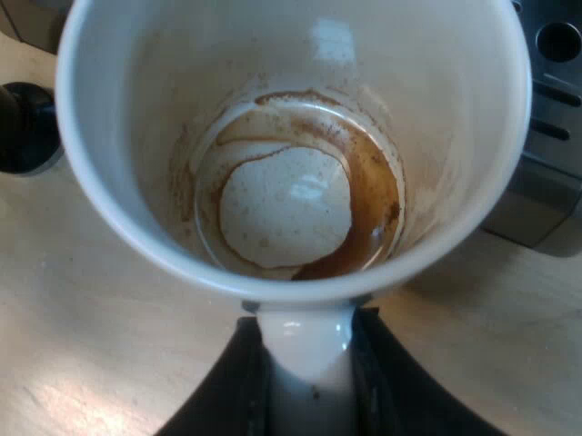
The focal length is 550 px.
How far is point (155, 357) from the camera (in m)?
0.278
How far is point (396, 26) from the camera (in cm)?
12.7
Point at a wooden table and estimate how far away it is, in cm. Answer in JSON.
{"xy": [109, 345], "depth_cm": 28.0}
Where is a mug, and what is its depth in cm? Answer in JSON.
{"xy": [136, 182], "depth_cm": 11.9}
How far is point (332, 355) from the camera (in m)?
0.097
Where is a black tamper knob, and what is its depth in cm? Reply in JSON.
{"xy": [23, 127], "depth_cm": 28.5}
